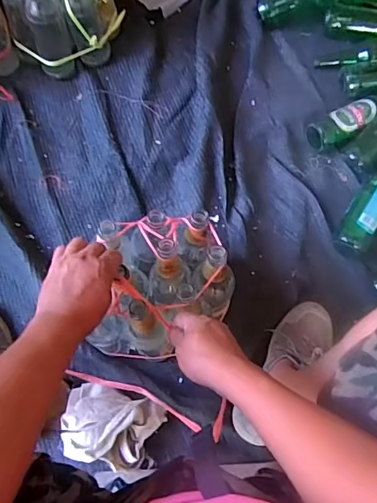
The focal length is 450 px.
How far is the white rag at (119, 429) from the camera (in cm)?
76.1
